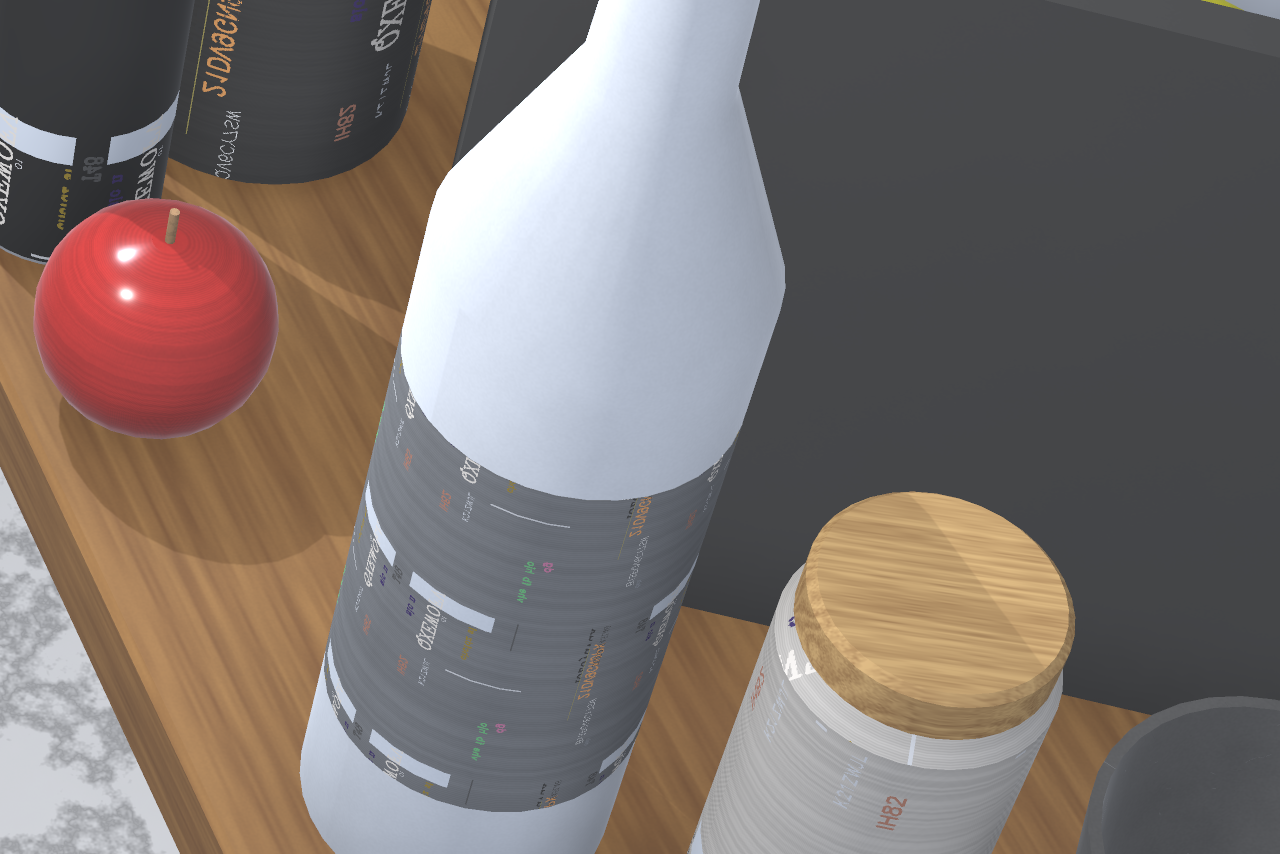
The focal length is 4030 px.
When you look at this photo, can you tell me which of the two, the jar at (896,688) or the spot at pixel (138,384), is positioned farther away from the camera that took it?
the spot at pixel (138,384)

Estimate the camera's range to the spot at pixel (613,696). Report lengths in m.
0.903 m

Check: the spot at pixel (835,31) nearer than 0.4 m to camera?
no

